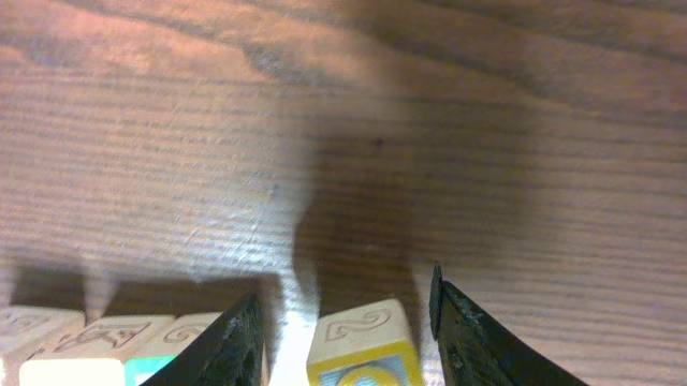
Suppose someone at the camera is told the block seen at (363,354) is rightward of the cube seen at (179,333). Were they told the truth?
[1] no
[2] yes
[2] yes
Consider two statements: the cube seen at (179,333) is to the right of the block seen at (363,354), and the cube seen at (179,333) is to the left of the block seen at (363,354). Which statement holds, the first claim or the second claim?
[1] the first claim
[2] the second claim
[2] the second claim
